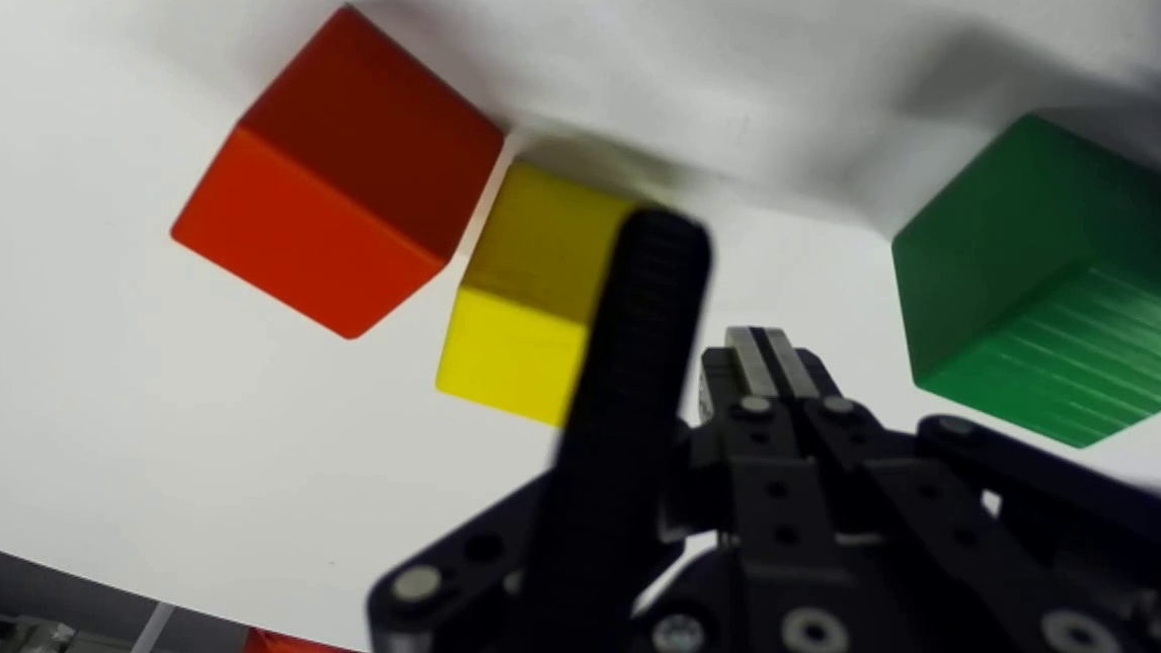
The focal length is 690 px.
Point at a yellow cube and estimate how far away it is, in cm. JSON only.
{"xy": [543, 251], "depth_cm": 17.7}
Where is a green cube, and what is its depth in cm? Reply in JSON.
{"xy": [1083, 310], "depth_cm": 13.5}
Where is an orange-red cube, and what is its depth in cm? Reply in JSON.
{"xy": [331, 203], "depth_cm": 14.9}
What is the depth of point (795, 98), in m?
0.17
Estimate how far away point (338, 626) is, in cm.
65.0
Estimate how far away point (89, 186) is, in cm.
23.3
